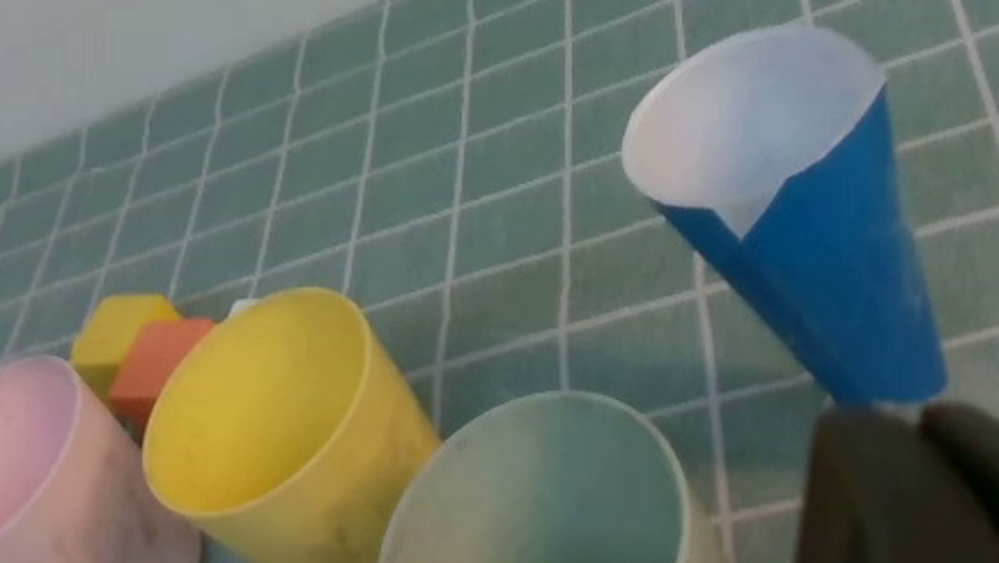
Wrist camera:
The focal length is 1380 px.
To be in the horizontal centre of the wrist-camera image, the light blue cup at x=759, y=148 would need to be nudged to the left.
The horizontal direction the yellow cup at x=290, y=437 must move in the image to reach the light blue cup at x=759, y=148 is right.
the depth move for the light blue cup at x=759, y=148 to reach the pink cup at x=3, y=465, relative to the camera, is farther
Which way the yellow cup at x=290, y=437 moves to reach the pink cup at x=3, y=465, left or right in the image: left.
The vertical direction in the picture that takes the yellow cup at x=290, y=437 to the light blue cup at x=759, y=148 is up.
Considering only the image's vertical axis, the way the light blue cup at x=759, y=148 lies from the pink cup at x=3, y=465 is up.
